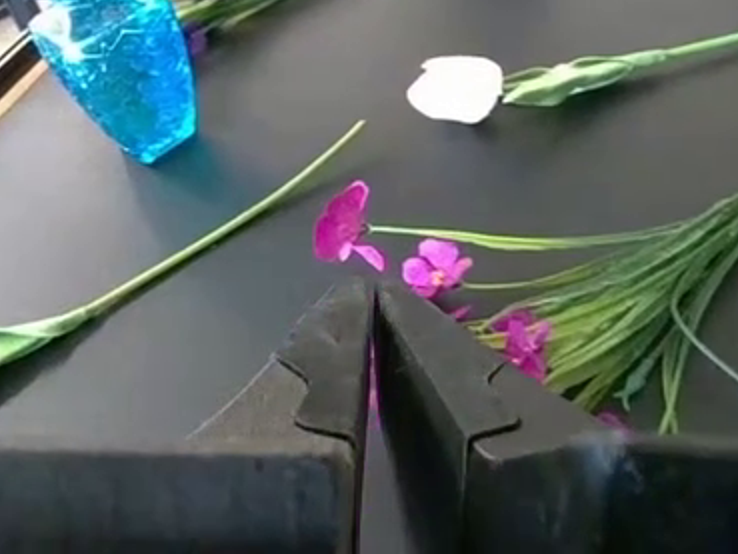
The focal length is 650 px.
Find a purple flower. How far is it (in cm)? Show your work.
Pixel: (435, 271)
Endpoints: (419, 253), (454, 285)
Size in the image = √((454 - 419)² + (285 - 253)²) = 47 px
Actual size ≈ 1.9 cm
Depth = focal length × actual size / size in the image = 650 × 1.9 / 47 = 26.3 cm
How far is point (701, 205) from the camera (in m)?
0.29
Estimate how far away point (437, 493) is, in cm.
7.0
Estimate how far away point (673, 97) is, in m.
0.35
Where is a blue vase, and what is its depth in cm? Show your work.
Pixel: (105, 27)
Endpoints: (62, 81), (171, 3)
Size in the image = √((171 - 62)² + (81 - 3)²) = 134 px
Actual size ≈ 7.7 cm
Depth = focal length × actual size / size in the image = 650 × 7.7 / 134 = 37.4 cm
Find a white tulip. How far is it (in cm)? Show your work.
Pixel: (457, 91)
Endpoints: (409, 90), (501, 90)
Size in the image = 501 - 409 = 92 px
Actual size ≈ 5.1 cm
Depth = focal length × actual size / size in the image = 650 × 5.1 / 92 = 36.0 cm
